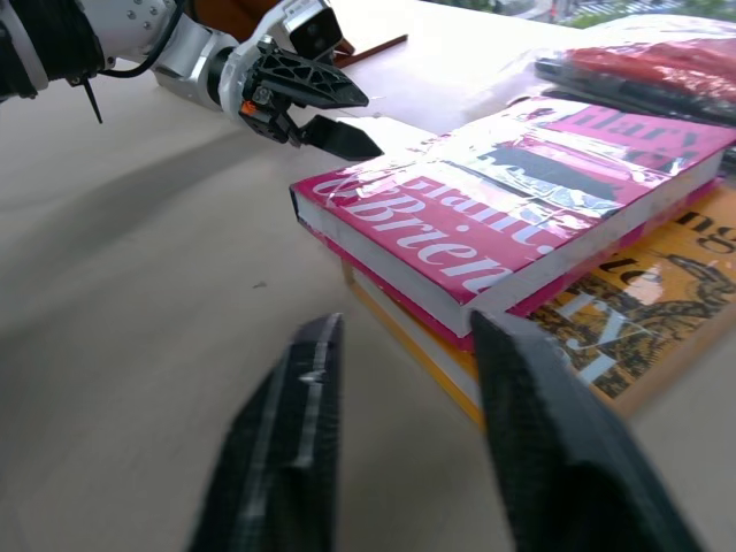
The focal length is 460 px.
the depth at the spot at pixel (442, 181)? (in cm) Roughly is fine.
23
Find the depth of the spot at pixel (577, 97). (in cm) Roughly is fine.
39
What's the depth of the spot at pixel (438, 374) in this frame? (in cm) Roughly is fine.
21
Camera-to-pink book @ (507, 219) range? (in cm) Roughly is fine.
19
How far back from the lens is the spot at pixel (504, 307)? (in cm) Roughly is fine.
17
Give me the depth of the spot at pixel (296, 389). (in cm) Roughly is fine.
7
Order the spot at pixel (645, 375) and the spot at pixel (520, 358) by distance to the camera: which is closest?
spot at pixel (520, 358)
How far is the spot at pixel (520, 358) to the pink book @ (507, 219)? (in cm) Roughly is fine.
13
